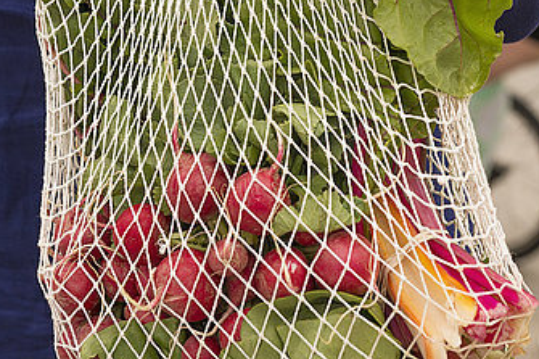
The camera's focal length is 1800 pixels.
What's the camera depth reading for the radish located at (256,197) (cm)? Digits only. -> 97.4
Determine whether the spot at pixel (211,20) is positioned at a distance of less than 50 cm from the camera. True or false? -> false
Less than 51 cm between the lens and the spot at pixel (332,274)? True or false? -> false
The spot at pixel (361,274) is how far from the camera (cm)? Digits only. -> 97.5
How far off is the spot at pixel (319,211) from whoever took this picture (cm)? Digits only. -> 97.9
